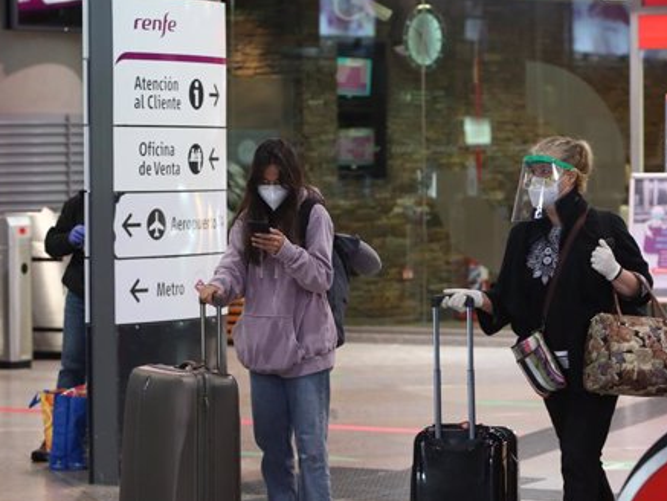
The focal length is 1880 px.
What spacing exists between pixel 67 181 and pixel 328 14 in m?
2.80

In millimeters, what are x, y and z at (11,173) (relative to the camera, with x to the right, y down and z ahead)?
(-2843, -681, 16589)

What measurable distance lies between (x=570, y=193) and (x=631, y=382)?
76cm

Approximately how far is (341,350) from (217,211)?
6990 mm

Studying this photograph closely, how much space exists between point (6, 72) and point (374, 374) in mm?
4686

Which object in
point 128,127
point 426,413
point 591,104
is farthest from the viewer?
point 591,104

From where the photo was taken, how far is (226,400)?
7139 mm

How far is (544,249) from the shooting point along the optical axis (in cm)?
671

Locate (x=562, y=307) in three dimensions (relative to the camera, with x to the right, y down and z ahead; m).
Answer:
(0.80, 0.20, 6.59)

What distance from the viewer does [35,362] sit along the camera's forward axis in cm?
1568

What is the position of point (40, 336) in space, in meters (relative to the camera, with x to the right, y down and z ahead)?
(-2.48, 0.73, 15.94)

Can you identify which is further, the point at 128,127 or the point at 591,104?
the point at 591,104

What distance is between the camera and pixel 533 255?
22.1ft

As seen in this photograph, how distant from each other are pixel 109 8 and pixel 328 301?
2.13 metres

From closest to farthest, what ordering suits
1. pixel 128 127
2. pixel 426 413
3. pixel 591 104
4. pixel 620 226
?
pixel 620 226 < pixel 128 127 < pixel 426 413 < pixel 591 104

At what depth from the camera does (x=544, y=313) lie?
6.63 metres

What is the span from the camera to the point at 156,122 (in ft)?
29.7

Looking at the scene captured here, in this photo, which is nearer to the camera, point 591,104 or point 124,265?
point 124,265

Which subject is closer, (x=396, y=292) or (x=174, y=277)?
(x=174, y=277)

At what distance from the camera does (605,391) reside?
6401 mm

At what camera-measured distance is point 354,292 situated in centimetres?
1736

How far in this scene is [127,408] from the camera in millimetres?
7286

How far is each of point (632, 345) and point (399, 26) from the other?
10.8 meters
